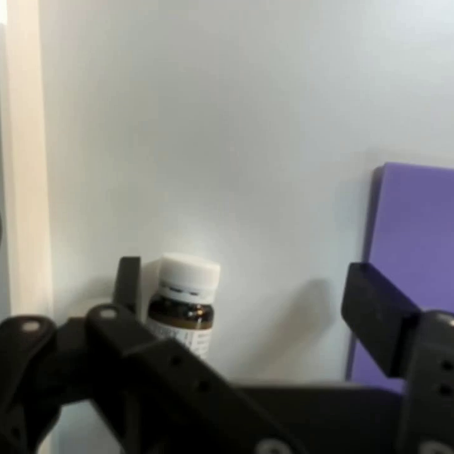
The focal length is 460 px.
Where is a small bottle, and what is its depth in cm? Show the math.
Pixel: (179, 311)
Opposite edges: (152, 297), (214, 310)
Size in the image = sqrt((214 - 152)**2 + (310 - 297)**2) = 63 px
Physical size ~ 2.2 cm
Distance = focal length * physical size / size in the image = 460 * 2.2 / 63 = 16.1 cm
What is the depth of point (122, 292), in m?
0.134
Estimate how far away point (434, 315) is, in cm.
12.2
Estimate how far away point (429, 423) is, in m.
0.075
